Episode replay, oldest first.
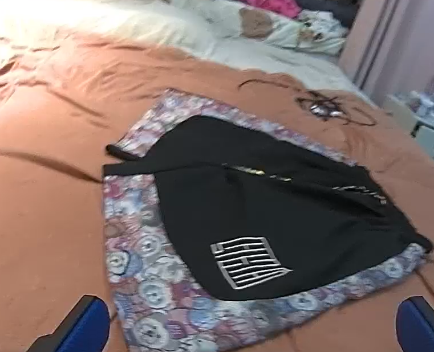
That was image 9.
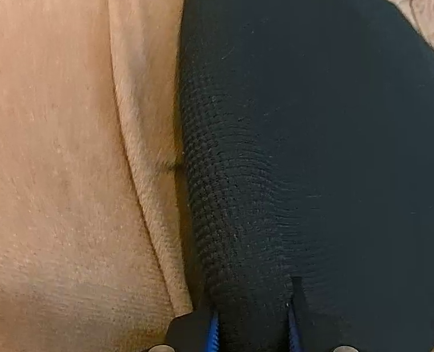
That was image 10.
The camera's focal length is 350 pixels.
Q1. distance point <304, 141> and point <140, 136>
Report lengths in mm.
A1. 75

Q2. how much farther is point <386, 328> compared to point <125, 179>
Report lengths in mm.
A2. 44

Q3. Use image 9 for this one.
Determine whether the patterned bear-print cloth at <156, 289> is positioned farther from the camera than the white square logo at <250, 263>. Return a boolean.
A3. false

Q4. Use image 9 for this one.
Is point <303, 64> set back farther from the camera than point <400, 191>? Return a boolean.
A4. true

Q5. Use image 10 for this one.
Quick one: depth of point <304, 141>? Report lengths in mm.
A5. 162

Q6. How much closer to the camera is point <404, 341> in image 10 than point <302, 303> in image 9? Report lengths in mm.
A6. 178

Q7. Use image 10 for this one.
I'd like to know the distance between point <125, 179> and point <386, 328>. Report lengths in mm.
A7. 163

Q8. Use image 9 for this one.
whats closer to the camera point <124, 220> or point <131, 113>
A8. point <124, 220>

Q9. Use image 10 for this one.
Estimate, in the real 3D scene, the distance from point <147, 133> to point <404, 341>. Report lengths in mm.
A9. 193

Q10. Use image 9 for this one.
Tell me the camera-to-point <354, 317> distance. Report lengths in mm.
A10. 374

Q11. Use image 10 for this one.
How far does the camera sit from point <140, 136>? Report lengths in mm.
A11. 136

